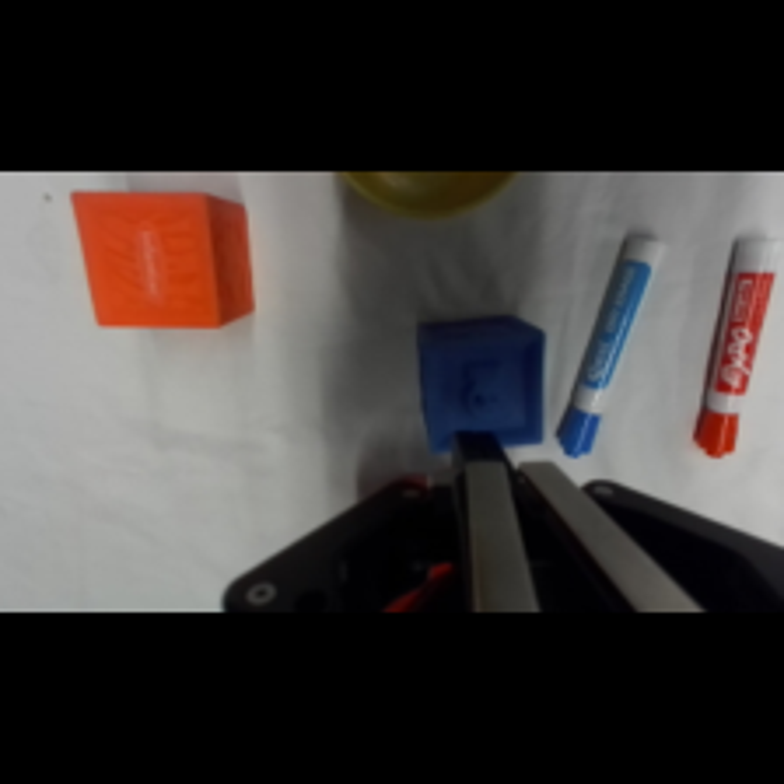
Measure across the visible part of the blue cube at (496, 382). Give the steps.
Physical size ≈ 5.7 cm
Edge pixels: (420, 388), (539, 379)
Size in the image = √((539 − 420)² + (388 − 379)²) = 119 px
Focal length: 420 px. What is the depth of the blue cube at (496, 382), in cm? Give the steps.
Depth = focal length × physical size / size in the image = 420 × 5.7 / 119 = 20.1 cm
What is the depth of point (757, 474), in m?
0.278
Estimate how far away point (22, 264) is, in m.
0.233
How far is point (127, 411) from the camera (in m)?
0.259
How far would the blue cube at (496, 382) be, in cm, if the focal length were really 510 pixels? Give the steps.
Depth = focal length × physical size / size in the image = 510 × 5.7 / 119 = 24.4 cm
